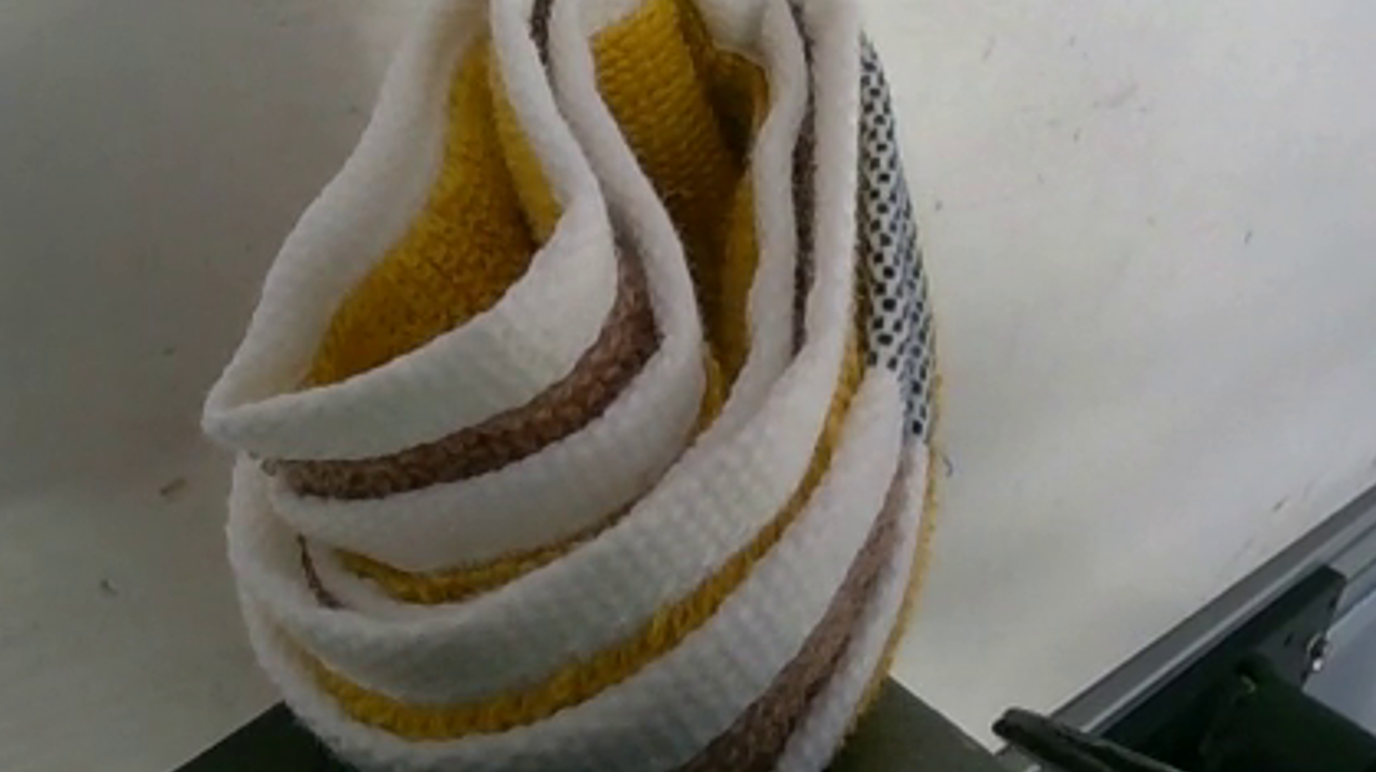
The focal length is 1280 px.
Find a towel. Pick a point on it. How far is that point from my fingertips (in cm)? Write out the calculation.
Where the fingertips would meet: at (623, 564), depth ≈ 14.8 cm
Towel: at (576, 399), depth ≈ 7.6 cm
Forward = object depth − fingertip depth = 7.6 − 14.8 = -7.2 cm
Right of the fingertips ≈ 0.1 cm
Down from the fingertips ≈ -2.2 cm
Straight-line distance = √(forward² + right² + down²) = √((-7.2)² + 0.1² + (-2.2)²) = 7.5 cm
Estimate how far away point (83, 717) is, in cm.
17.4
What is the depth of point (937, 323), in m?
0.275
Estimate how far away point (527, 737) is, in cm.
7.5
